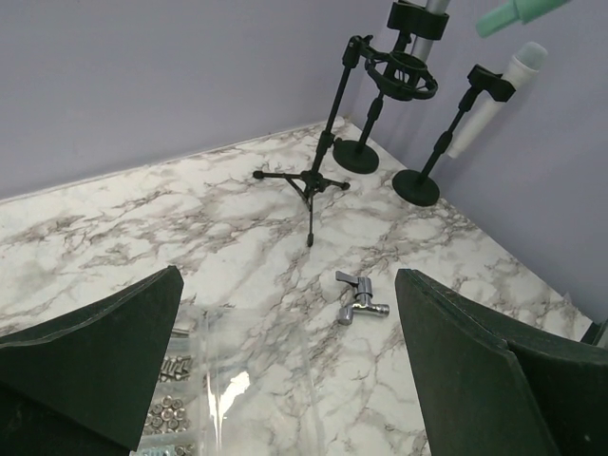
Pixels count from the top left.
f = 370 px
Distance of the mint-green microphone at (526, 16) from the gripper fingertips in m? No need to be exact.
Approximately 0.37 metres
